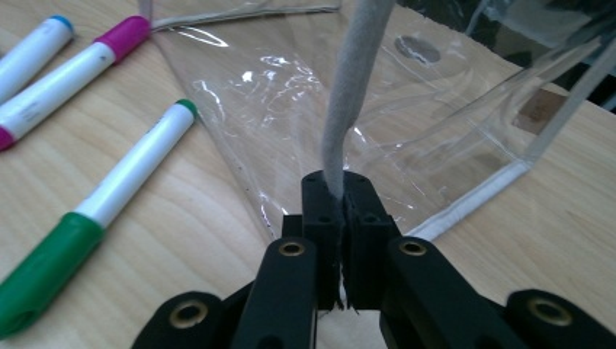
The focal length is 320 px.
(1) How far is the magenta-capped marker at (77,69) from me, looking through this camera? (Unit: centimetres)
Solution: Around 18.8 cm.
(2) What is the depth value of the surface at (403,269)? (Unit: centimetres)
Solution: Around 6.5 cm.
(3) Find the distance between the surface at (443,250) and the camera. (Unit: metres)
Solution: Around 0.175 m.
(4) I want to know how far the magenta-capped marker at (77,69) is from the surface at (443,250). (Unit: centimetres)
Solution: Around 23.9 cm.
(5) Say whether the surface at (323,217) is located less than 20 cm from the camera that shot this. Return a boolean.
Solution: True
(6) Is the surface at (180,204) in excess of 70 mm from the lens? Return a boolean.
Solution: True
